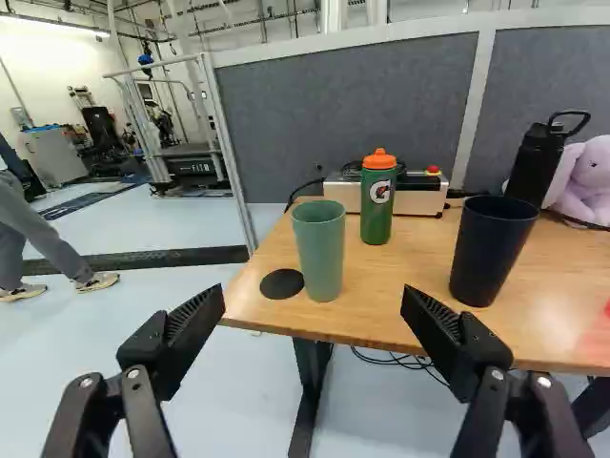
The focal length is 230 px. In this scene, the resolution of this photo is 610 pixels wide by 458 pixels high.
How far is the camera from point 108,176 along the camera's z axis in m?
4.826

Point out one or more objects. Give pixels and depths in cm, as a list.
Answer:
- wooden counter (400, 334): 34.2 cm
- black disc (283, 282): 46.2 cm
- green cup (321, 250): 34.7 cm

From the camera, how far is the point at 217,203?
2838 mm

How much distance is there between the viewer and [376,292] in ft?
1.379

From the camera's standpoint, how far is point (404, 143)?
757 millimetres

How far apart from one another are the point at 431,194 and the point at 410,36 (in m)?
0.437

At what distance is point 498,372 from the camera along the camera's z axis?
104 mm

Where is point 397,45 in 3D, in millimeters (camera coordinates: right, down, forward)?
(239, -541, 632)

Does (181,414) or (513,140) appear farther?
(181,414)

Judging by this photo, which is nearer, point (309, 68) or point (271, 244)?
point (271, 244)

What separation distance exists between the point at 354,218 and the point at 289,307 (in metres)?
0.371

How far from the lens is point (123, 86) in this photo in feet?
9.088

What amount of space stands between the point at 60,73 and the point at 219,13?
341.9 cm

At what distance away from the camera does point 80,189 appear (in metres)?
4.149

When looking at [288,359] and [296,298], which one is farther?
[288,359]

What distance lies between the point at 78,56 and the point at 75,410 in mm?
7396

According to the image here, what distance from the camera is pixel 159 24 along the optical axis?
4.742 metres

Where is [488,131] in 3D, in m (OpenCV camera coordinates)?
(0.535, -0.325, 0.686)
